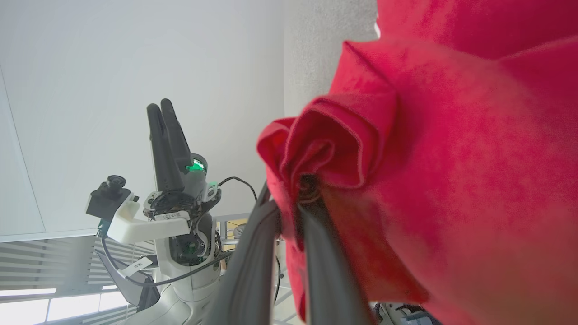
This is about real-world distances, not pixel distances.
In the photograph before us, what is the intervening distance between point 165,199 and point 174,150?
0.05 m

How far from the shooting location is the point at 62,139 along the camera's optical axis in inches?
22.62

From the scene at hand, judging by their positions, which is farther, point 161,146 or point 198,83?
point 198,83

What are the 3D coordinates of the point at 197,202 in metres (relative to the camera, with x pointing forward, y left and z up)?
(0.239, 0.098, -0.046)

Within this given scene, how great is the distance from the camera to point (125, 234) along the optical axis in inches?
8.20

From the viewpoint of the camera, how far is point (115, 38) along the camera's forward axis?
55.4 centimetres

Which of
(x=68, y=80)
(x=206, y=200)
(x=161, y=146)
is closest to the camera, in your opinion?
(x=161, y=146)

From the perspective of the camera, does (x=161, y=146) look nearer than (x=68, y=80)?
Yes

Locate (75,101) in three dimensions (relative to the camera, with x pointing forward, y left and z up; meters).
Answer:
(0.564, 0.564, 0.158)

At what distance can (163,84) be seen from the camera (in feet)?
1.96

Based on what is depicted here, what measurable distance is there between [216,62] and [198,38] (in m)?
0.08

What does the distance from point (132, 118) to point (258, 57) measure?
0.39 metres

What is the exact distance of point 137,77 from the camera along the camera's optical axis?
0.58m

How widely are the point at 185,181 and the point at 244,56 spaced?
516 millimetres

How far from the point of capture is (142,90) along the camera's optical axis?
0.59m

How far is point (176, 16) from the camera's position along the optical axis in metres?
0.57

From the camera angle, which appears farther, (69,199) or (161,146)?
(69,199)

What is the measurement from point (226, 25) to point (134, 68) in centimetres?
27.2

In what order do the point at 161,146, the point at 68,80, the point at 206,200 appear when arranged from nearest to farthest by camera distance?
the point at 161,146 → the point at 206,200 → the point at 68,80

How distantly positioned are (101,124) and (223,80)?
0.35 meters

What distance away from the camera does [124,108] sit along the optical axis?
0.59m

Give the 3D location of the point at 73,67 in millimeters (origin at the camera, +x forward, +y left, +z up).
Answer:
(551, 560, 244)

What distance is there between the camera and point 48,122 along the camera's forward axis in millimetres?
565
